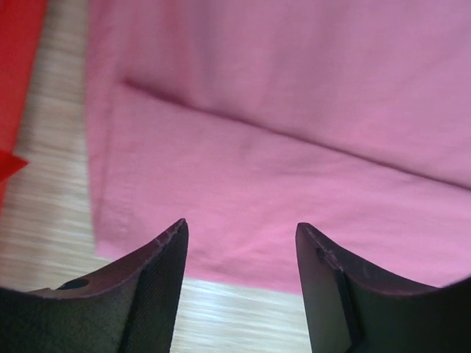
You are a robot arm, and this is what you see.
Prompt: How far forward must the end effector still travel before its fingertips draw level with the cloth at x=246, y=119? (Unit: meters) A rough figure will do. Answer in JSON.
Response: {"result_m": 0.08}

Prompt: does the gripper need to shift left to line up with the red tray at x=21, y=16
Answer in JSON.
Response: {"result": true}

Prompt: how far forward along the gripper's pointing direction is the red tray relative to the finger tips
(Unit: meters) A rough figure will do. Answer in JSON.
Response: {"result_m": 0.08}

